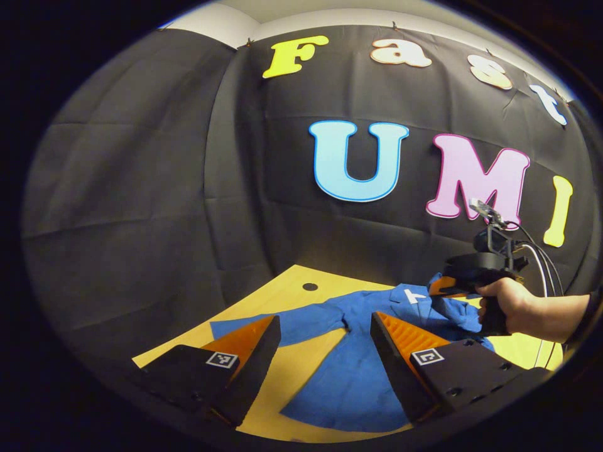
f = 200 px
### Depth of the surface at <359, 324> from the viewer (centimeters)? Leave out the unit.
44

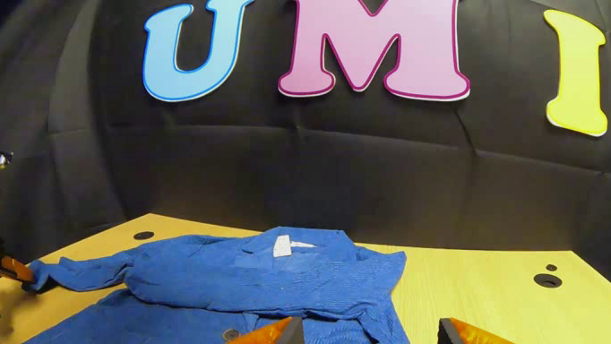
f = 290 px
### Depth of the surface at <572, 23> from the viewer (centimeters)? Leave out the unit.
32

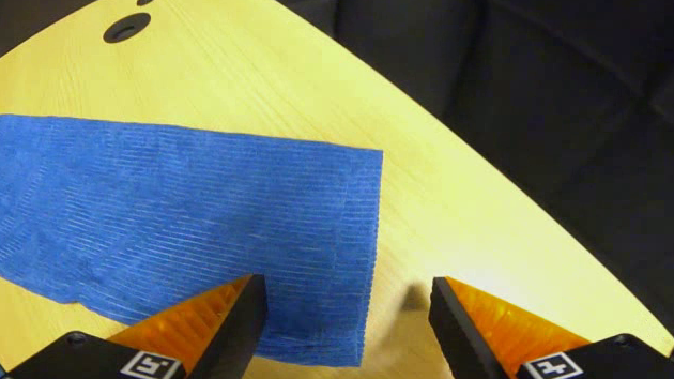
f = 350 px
### Depth of the surface at <388, 17> from the viewer (centimeters)? Leave out the unit.
56

